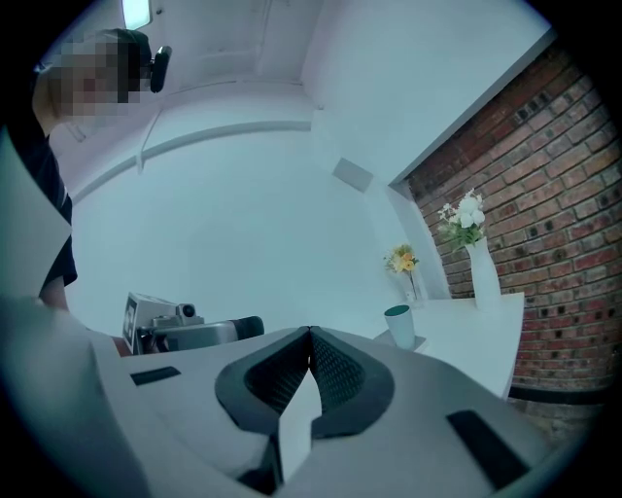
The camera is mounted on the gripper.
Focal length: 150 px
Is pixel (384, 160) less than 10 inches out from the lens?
no
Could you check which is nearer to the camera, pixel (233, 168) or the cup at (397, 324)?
the cup at (397, 324)
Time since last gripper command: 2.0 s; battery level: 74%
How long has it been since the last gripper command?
It has been 2.0 s since the last gripper command.
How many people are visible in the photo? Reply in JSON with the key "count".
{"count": 1}
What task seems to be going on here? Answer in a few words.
Possibly reaching for a cup
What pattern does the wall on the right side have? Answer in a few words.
Rows of reddish bricks
